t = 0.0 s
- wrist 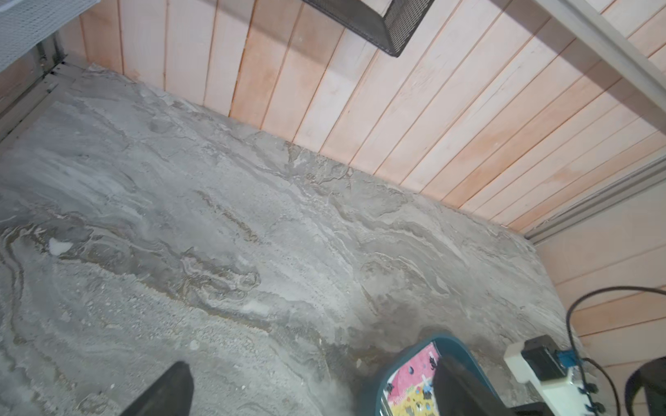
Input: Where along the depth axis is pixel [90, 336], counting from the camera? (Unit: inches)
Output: From where the picture was taken, pixel [90, 336] is about 9.9 inches away.
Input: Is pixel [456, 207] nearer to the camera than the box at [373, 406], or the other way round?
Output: Of the box at [373, 406] and pixel [456, 207], the one in front from the camera's view is the box at [373, 406].
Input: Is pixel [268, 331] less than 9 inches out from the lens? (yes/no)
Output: no
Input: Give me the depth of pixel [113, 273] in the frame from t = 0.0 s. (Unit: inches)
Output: The scene depth at pixel [113, 273] in the frame from t = 0.0 s is 11.3 inches.
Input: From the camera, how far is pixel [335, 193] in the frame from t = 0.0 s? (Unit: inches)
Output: Along the camera's viewing axis, pixel [335, 193] in the frame from t = 0.0 s is 20.7 inches out.
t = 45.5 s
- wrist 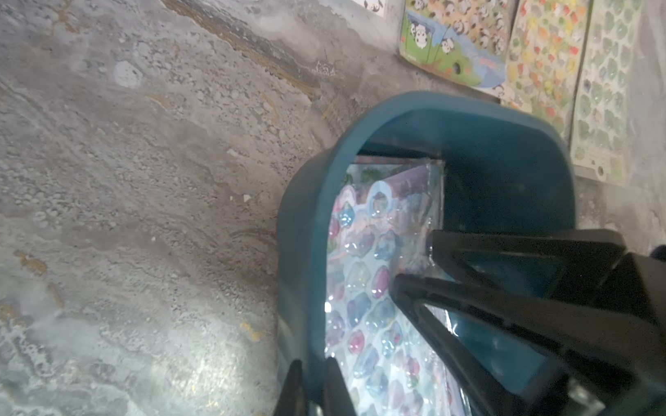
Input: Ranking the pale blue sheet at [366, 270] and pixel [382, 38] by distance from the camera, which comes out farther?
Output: Of the pale blue sheet at [366, 270] and pixel [382, 38], the one sitting further away is pixel [382, 38].
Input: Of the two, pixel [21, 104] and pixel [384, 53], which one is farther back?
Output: From the camera's viewpoint, the farther of pixel [21, 104] and pixel [384, 53] is pixel [384, 53].
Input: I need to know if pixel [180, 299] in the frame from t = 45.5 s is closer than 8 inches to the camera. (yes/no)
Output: yes
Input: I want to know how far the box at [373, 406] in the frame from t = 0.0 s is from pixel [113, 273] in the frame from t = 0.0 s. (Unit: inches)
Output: The segment joining the box at [373, 406] in the frame from t = 0.0 s and pixel [113, 273] in the frame from t = 0.0 s has a length of 12.5 inches.
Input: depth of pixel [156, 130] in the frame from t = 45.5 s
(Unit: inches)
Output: The z-distance from the camera to pixel [156, 130] in the frame from t = 45.5 s is 4.7 inches.
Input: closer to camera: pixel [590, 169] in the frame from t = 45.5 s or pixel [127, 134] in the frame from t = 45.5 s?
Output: Pixel [590, 169] in the frame from t = 45.5 s and pixel [127, 134] in the frame from t = 45.5 s differ in depth, and the closer of them is pixel [127, 134] in the frame from t = 45.5 s.
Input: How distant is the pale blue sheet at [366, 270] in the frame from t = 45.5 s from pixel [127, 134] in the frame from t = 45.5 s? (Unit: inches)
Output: The vector from pixel [127, 134] in the frame from t = 45.5 s to the pale blue sheet at [366, 270] in the frame from t = 45.5 s has a length of 4.9 inches.
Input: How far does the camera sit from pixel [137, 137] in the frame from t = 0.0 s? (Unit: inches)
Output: From the lens, pixel [137, 137] in the frame from t = 0.0 s is about 15.5 inches away.
